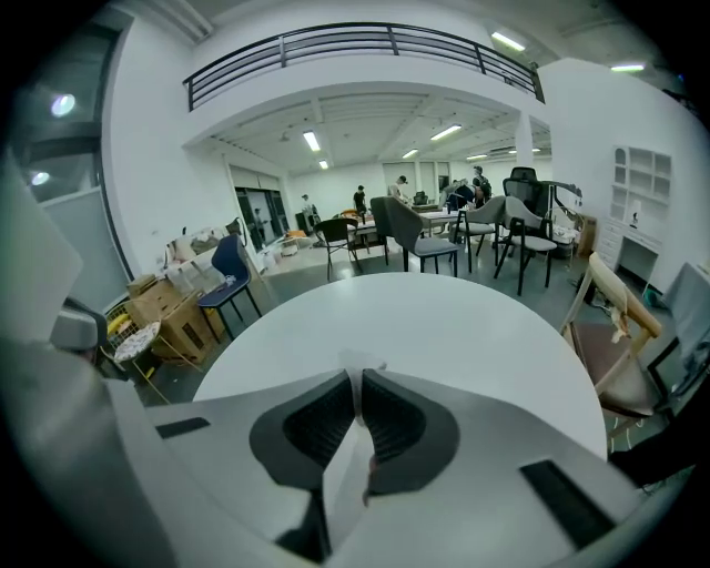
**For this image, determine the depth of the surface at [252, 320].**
Around 1.58 m.

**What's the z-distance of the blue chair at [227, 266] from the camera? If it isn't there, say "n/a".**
Around 1.31 m.

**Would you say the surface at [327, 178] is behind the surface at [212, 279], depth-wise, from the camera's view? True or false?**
True.

